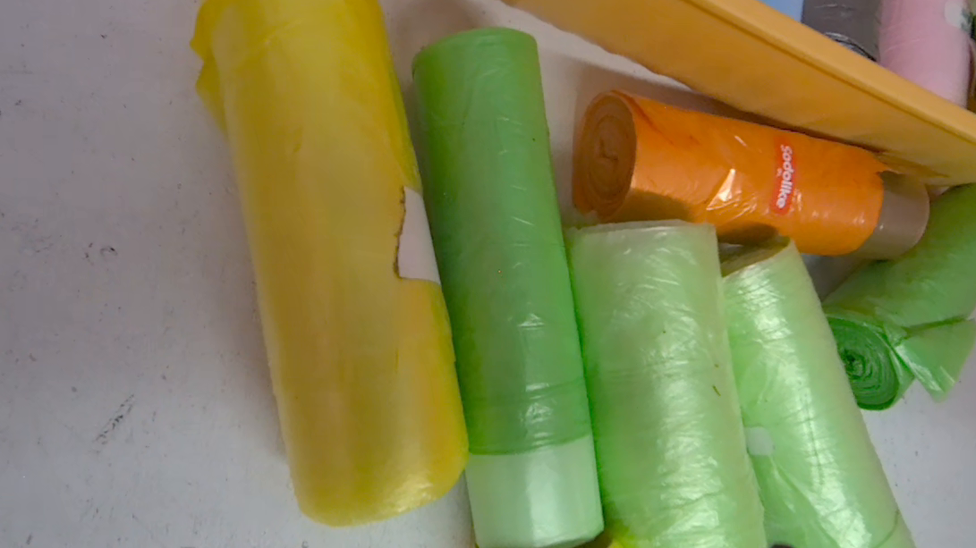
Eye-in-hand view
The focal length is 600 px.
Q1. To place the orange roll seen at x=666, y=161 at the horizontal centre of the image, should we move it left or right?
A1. Left.

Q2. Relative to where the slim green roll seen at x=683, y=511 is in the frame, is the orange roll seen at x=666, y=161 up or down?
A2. Up.

